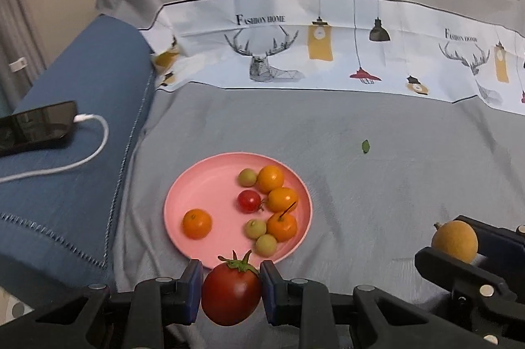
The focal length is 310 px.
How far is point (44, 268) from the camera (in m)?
0.25
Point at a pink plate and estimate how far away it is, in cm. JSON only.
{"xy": [191, 186], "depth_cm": 44.9}
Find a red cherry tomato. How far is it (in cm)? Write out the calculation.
Pixel: (249, 201)
Edge pixels: (236, 201), (262, 201)
Apparent size = 262 - 236 = 26 px
Actual size ≈ 3.5 cm
Distance from the camera = focal length × actual size / apparent size = 310 × 3.5 / 26 = 41.7 cm
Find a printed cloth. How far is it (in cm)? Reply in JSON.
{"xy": [323, 50], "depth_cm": 68.3}
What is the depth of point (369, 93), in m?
0.60
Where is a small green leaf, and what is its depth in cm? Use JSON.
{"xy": [365, 146], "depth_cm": 49.9}
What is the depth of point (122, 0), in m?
0.60
